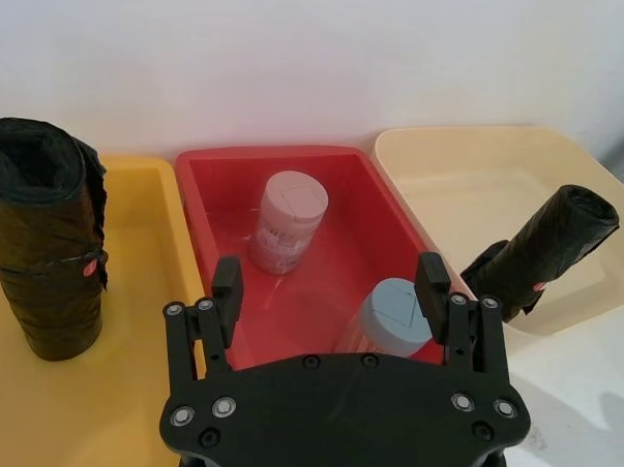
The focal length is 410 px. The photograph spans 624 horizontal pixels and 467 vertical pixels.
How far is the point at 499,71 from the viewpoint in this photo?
17.90 inches

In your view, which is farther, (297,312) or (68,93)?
(297,312)

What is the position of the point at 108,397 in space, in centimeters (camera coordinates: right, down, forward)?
(-13.5, 10.8, 26.8)

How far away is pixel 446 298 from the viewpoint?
157mm

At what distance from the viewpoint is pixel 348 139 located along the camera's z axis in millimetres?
424

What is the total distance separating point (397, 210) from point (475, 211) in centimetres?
24.6

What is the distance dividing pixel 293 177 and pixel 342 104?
94 millimetres

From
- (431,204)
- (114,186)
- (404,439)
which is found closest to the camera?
(404,439)

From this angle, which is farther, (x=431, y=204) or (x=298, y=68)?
(x=431, y=204)

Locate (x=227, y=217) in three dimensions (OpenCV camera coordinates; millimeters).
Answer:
(-82, -16, 394)

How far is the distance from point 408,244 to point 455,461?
25.8cm

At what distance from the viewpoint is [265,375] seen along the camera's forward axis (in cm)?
14.0

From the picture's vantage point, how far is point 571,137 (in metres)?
0.674

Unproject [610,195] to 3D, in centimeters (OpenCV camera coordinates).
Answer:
(42.0, -5.3, 56.2)

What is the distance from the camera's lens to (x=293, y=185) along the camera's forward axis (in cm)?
33.3

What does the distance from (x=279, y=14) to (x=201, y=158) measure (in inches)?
5.07

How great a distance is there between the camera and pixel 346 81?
0.358 m

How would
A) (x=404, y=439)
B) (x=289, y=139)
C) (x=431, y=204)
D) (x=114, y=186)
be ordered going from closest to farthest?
(x=404, y=439), (x=114, y=186), (x=289, y=139), (x=431, y=204)

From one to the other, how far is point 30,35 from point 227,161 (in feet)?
0.516

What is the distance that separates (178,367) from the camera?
5.68 inches

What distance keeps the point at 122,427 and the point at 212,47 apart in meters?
0.263

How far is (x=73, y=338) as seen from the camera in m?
0.256

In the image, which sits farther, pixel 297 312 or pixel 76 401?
pixel 297 312
